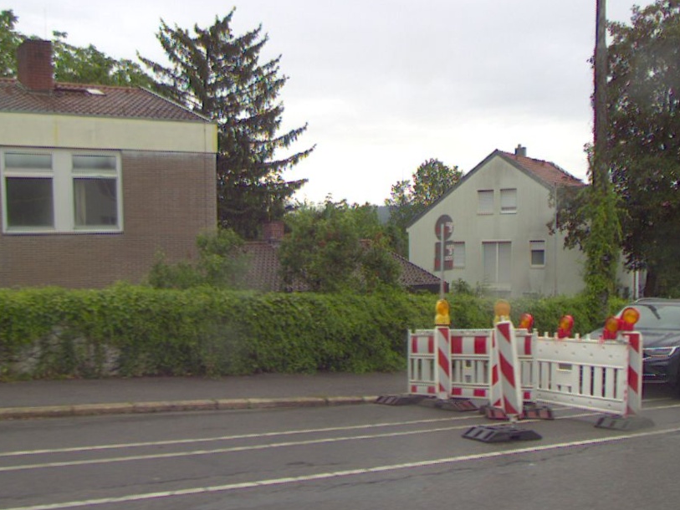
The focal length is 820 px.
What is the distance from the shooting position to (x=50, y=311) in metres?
11.9

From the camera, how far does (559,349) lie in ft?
38.5

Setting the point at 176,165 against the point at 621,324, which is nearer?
the point at 621,324

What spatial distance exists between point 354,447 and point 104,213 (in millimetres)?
18691

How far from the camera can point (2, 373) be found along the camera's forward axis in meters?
11.3

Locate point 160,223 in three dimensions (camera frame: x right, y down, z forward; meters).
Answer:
(-5.05, -0.85, 22.77)

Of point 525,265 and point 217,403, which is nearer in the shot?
point 217,403

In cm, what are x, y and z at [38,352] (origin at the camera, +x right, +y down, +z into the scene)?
(-452, 140, 1188)

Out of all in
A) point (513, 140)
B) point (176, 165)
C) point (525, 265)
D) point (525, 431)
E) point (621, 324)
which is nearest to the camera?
point (525, 431)

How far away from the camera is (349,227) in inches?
619

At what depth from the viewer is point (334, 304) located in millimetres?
15217

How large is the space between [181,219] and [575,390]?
14.3 meters

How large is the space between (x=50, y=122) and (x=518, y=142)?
34.7m

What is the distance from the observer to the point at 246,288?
1423 cm

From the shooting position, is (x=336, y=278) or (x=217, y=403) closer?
(x=217, y=403)

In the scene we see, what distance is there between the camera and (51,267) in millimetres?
21029

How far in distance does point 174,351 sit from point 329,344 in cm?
302

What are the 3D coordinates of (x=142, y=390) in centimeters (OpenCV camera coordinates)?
(-267, 176, 1083)

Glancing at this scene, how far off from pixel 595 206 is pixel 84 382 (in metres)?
13.9

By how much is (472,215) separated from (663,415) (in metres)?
36.1

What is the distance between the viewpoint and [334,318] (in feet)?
49.2

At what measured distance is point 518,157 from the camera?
46336mm

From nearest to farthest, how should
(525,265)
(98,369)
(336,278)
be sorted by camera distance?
(98,369) < (336,278) < (525,265)
